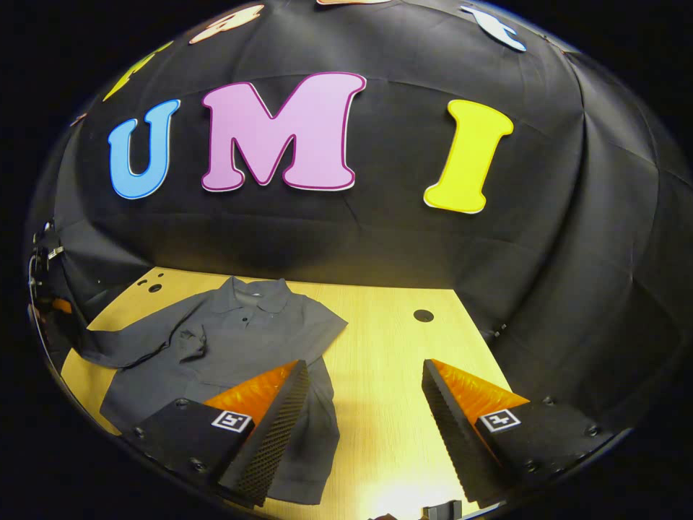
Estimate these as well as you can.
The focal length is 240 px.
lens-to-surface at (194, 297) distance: 21 in
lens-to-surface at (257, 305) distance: 22 in
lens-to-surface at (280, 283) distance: 26 in
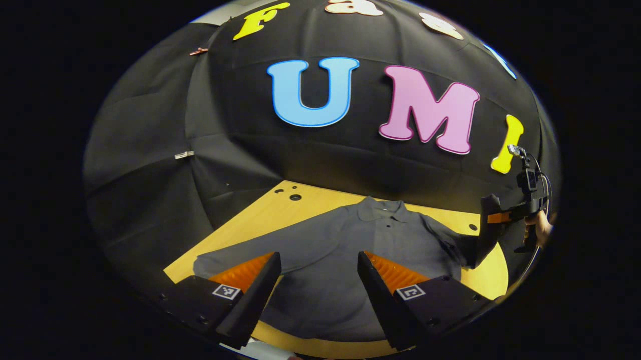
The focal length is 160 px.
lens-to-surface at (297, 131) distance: 24 in
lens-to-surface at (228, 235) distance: 17 in
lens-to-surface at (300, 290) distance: 11 in
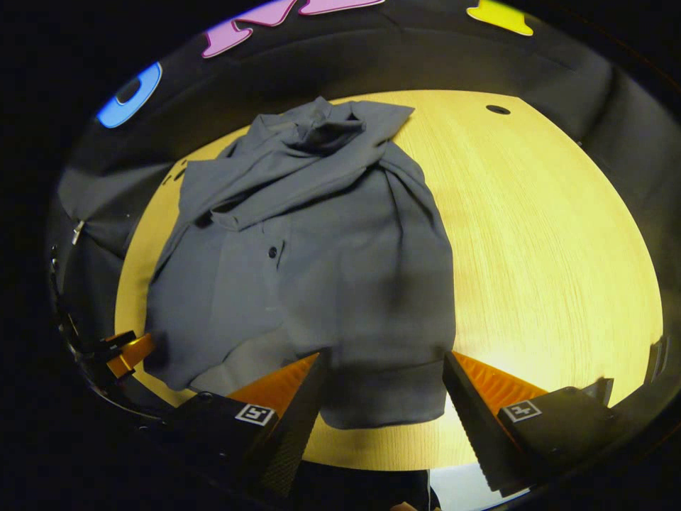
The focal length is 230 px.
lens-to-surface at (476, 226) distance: 8 in
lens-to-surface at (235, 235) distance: 11 in
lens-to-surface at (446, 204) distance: 9 in
